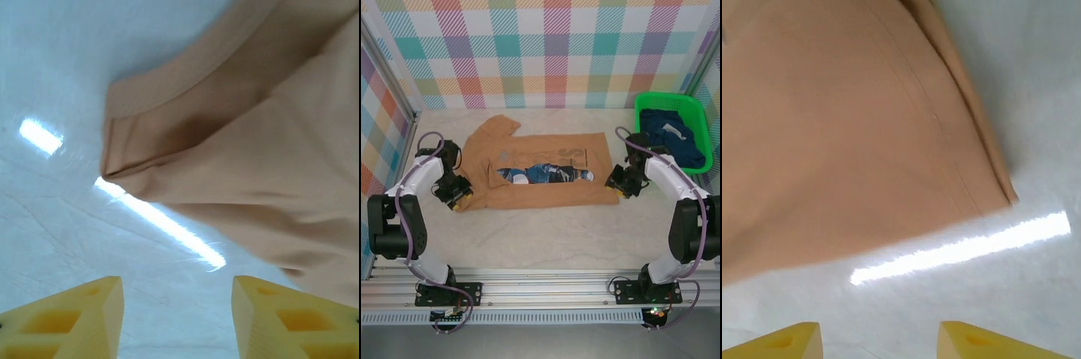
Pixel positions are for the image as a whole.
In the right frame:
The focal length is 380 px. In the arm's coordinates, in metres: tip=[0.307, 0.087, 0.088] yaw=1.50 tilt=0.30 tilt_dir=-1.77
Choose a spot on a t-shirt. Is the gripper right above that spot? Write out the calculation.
T-shirt: pixel (791, 142)
Spot straight below the gripper: (930, 211)
Gap right in the picture: about -0.062 m
Gap up in the picture: about 0.026 m
Picture right, in the arm's axes = (cos(yaw), sin(yaw)) = (cos(1.50), sin(1.50)) = (0.071, 0.997)
Picture up, in the arm's axes = (-sin(yaw), cos(yaw)) = (-0.997, 0.071)
Move = gap right * picture right + gap up * picture up = -0.062 * (0.071, 0.997) + 0.026 * (-0.997, 0.071) = (-0.030, -0.060) m
Target = tip + move = (0.307, 0.087) + (-0.030, -0.060) = (0.277, 0.027) m
Length of the move = sqrt((-0.030)^2 + (-0.060)^2) = 0.067 m
Lined up (within 0.02 m)? 0.067 >= 0.02, so no
